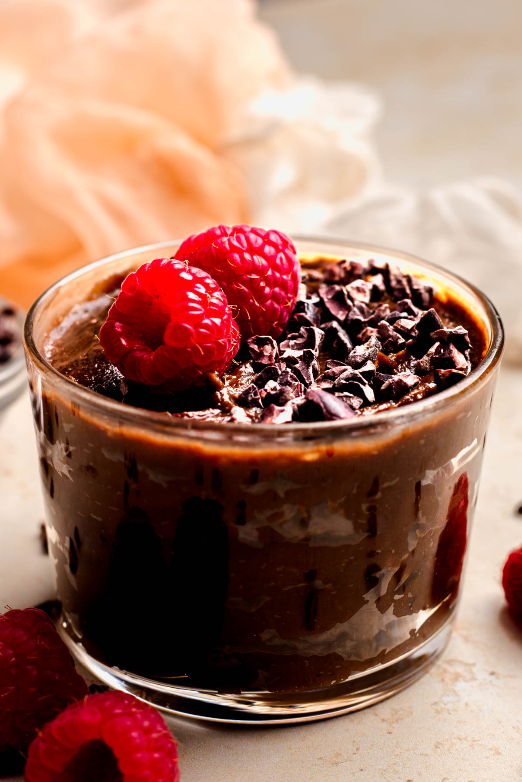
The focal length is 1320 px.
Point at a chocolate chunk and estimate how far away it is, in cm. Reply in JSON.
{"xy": [323, 406], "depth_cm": 21.1}
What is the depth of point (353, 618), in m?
0.224
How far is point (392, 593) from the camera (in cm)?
22.6
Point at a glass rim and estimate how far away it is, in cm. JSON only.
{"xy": [293, 425], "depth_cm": 20.3}
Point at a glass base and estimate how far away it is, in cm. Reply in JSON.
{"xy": [274, 702], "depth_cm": 22.8}
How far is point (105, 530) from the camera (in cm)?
22.4
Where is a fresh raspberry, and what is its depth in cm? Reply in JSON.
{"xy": [170, 327], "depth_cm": 21.7}
